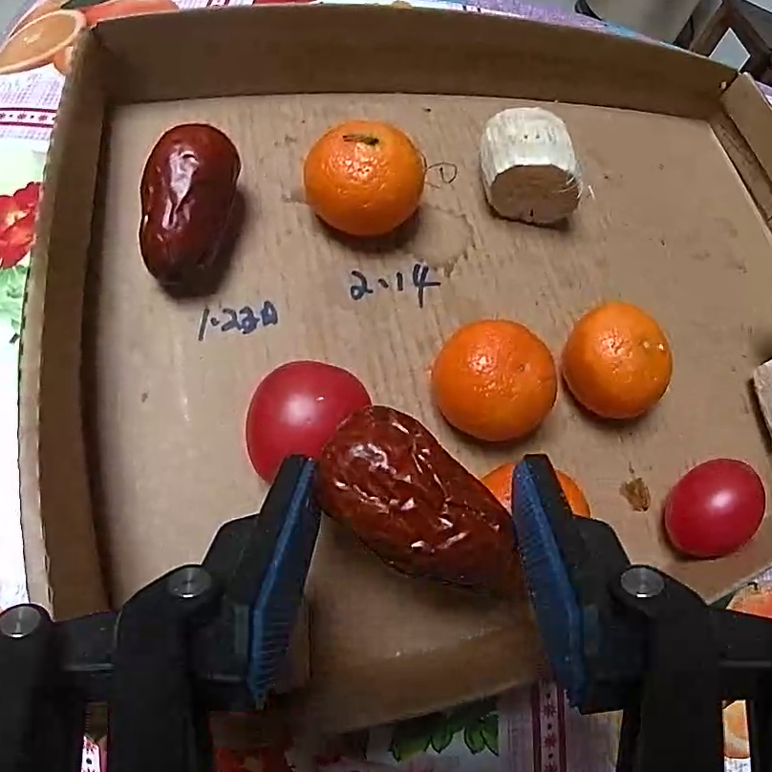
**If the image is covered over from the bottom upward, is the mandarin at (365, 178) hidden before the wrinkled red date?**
no

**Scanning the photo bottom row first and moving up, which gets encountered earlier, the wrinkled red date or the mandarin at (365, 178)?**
the wrinkled red date

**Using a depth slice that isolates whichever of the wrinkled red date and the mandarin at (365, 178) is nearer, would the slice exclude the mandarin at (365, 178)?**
yes

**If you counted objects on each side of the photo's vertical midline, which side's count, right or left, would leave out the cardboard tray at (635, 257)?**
left

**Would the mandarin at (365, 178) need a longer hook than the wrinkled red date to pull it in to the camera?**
yes

